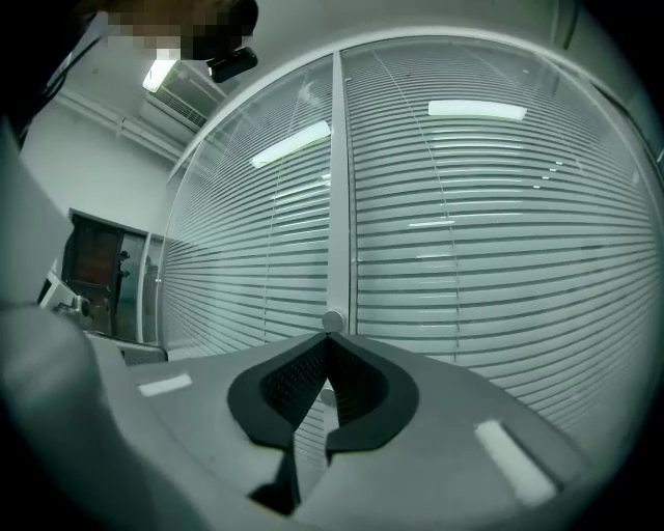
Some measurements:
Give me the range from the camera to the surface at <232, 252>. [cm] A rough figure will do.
About 38 cm
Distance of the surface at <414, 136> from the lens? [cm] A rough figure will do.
About 24 cm
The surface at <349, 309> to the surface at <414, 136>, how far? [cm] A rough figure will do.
About 35 cm
